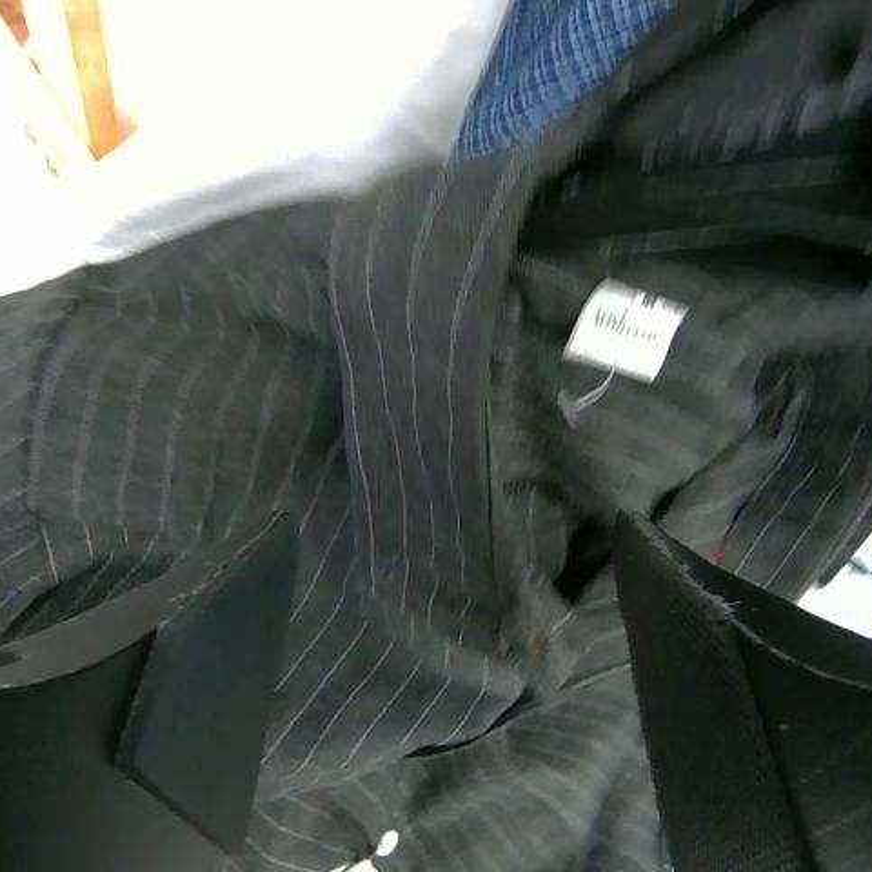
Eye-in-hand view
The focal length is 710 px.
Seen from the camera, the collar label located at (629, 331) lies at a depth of 16.5 cm.
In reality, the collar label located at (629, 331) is 2.3 cm wide.
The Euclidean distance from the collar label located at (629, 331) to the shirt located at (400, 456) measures 6.3 cm.
